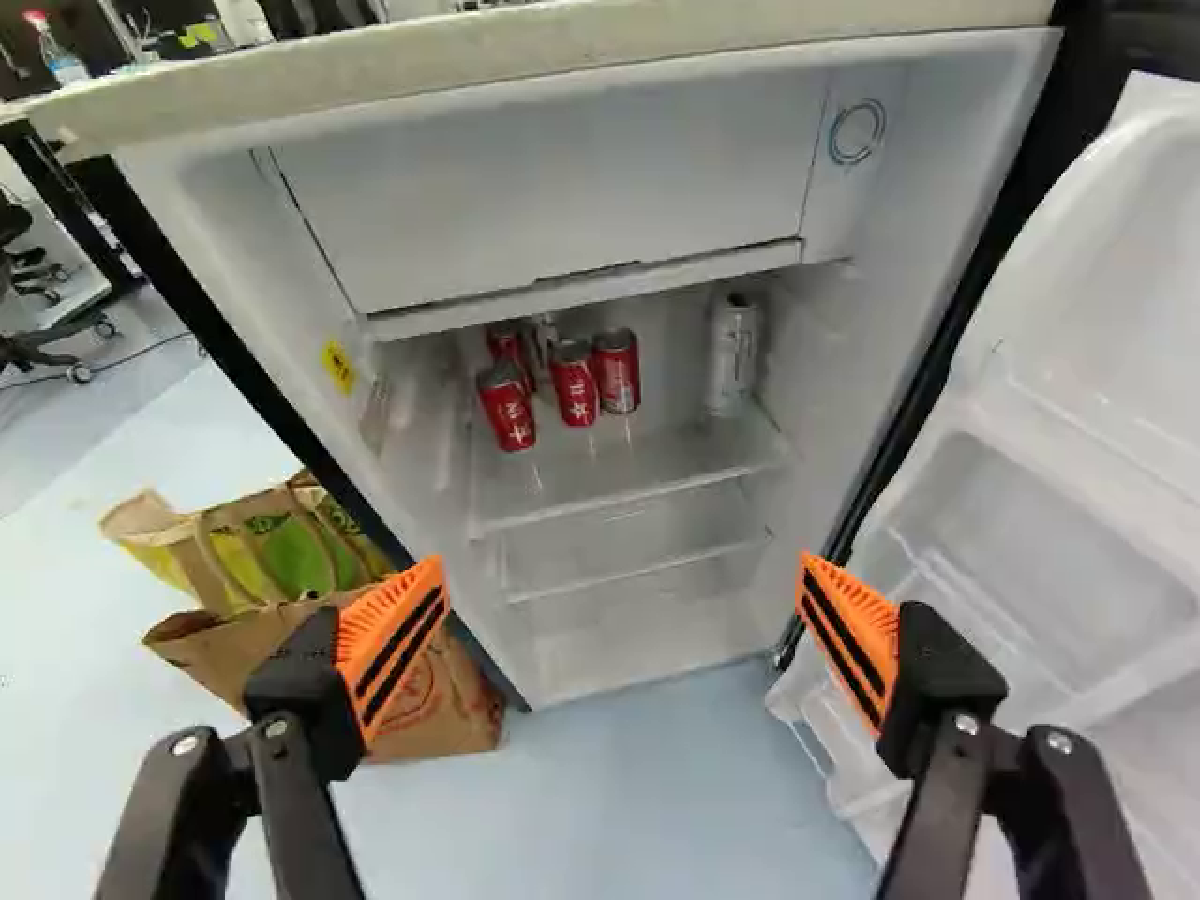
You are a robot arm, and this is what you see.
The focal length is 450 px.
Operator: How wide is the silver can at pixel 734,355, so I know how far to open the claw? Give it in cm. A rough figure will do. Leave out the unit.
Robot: 5
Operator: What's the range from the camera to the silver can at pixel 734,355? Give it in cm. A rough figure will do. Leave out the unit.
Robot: 52
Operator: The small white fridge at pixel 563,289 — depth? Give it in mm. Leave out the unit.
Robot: 339
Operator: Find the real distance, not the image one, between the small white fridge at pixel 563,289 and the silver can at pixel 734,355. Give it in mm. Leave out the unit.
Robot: 249
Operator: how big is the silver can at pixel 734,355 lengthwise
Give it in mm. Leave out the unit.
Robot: 146
